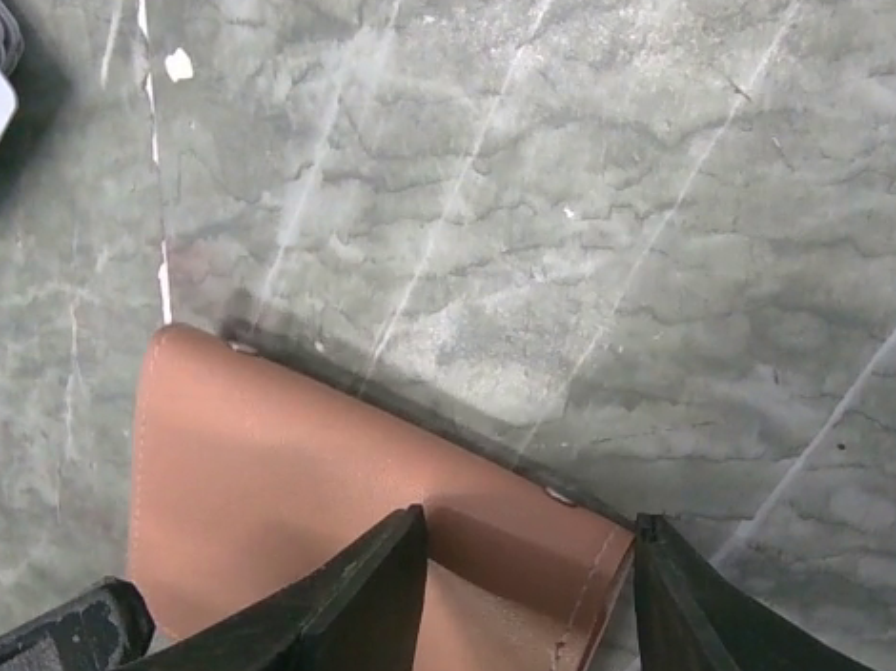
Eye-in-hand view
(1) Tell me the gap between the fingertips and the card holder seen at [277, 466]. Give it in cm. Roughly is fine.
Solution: 5 centimeters
